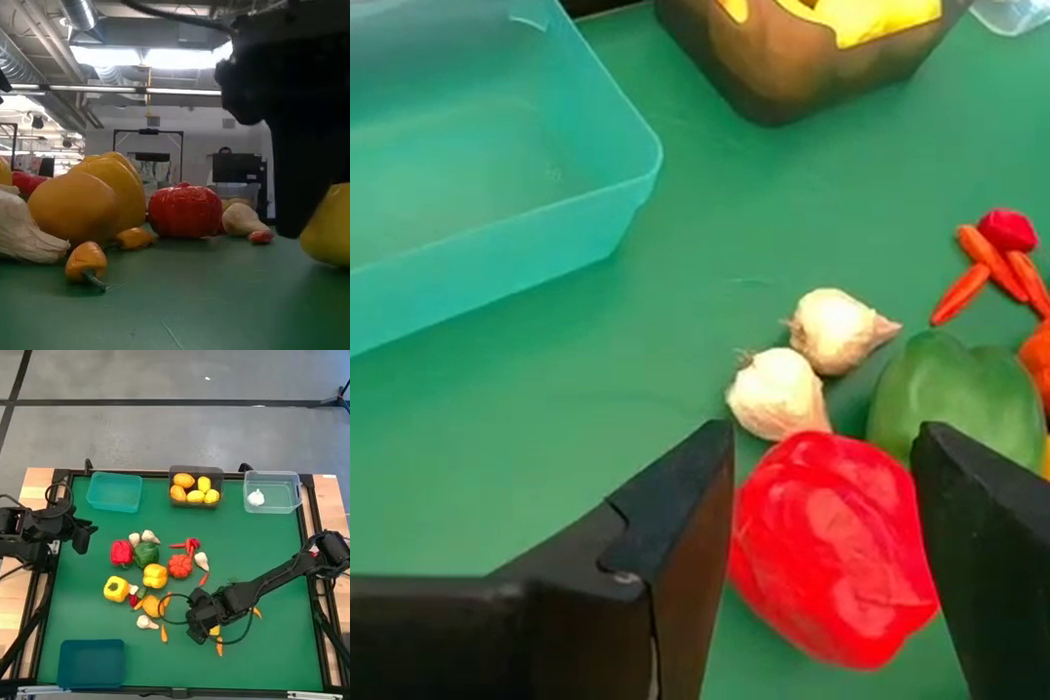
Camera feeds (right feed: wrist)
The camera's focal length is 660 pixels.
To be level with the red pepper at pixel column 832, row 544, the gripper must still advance 8.9 cm.
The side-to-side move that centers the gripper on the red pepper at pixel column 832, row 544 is 1.9 cm to the right.
